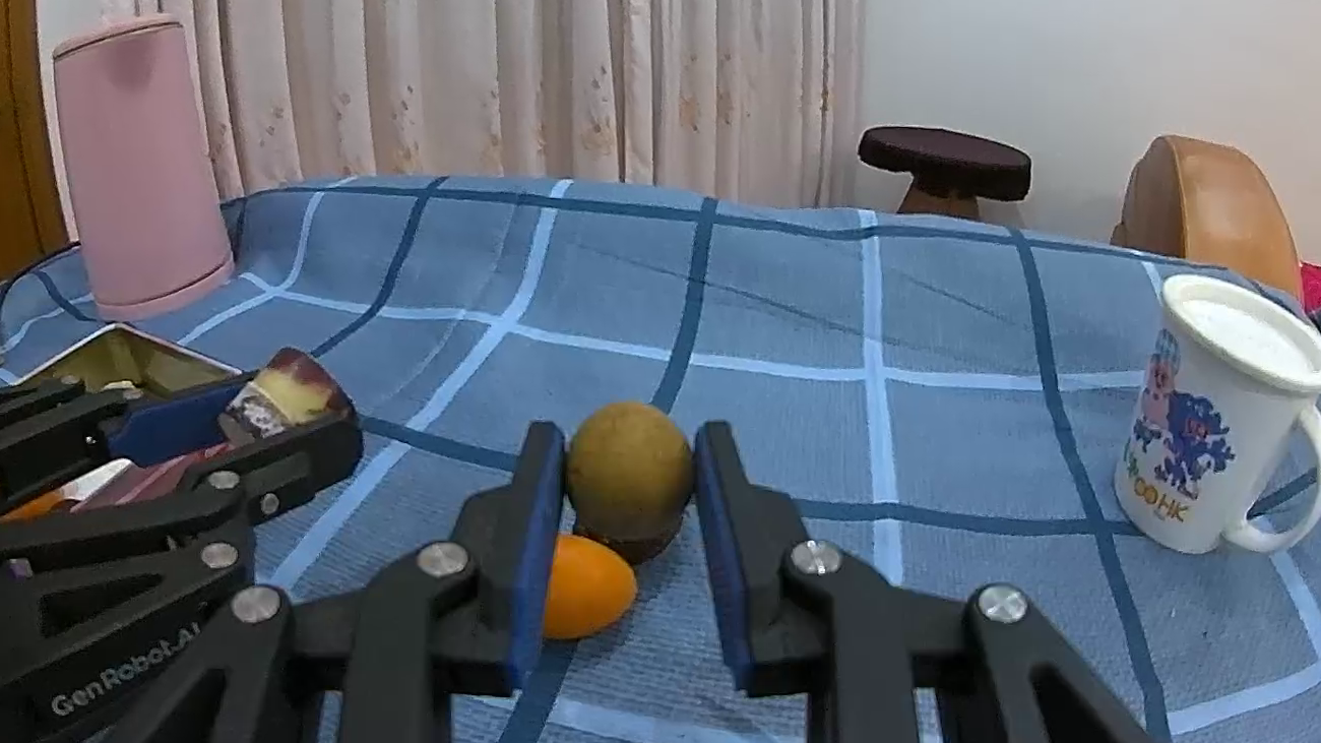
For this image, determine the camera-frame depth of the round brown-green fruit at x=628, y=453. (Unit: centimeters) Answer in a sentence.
The camera is separated from the round brown-green fruit at x=628, y=453 by 11.0 cm.
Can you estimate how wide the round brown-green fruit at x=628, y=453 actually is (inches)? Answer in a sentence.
A gripper closing on the round brown-green fruit at x=628, y=453 needs an opening of about 1.0 in.
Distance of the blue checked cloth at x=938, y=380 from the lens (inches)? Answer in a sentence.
The estimated depth of the blue checked cloth at x=938, y=380 from the camera is 11.7 in.
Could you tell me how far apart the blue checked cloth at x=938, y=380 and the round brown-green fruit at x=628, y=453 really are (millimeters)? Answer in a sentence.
The real-world distance between the blue checked cloth at x=938, y=380 and the round brown-green fruit at x=628, y=453 is approximately 251 mm.
